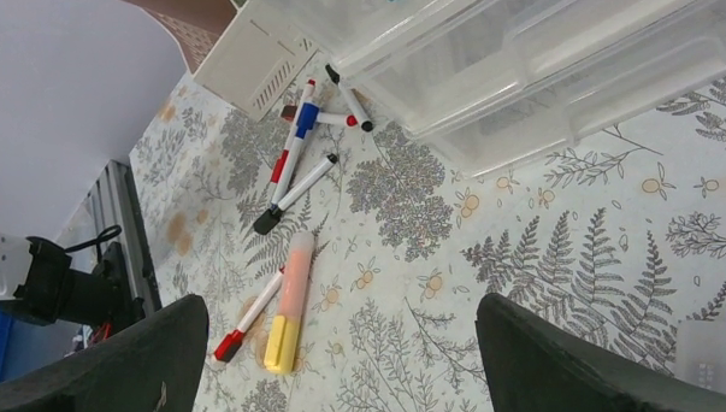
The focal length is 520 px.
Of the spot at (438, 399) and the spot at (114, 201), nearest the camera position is the spot at (438, 399).
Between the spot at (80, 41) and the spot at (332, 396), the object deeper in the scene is the spot at (80, 41).
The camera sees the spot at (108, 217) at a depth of 77.7cm.
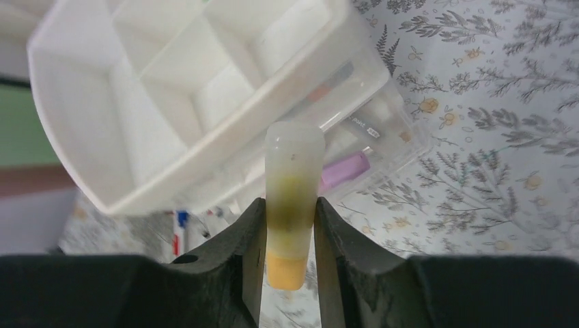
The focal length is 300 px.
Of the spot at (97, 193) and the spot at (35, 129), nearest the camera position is the spot at (97, 193).
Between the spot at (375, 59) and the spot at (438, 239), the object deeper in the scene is the spot at (438, 239).
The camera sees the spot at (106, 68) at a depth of 28.6cm.
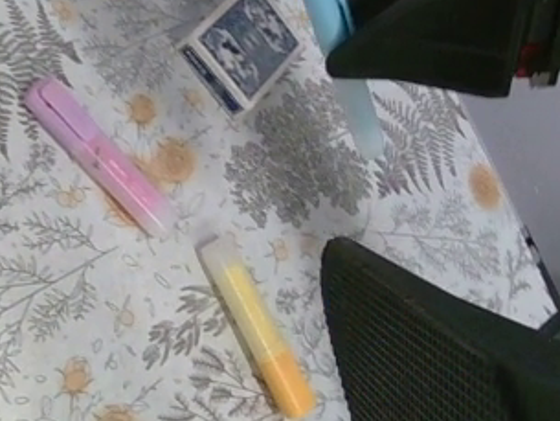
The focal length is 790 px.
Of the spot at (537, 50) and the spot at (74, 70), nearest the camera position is the spot at (537, 50).
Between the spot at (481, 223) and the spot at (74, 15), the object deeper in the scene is the spot at (481, 223).
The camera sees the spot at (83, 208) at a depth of 45.2cm.
